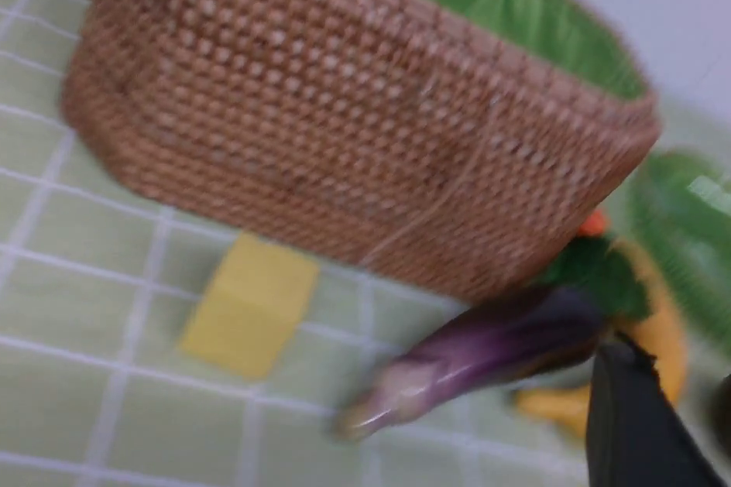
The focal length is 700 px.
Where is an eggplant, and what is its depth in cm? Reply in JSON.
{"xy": [530, 333], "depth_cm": 32.6}
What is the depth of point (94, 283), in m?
0.25
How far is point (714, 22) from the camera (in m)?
0.82
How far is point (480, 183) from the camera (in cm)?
30.7
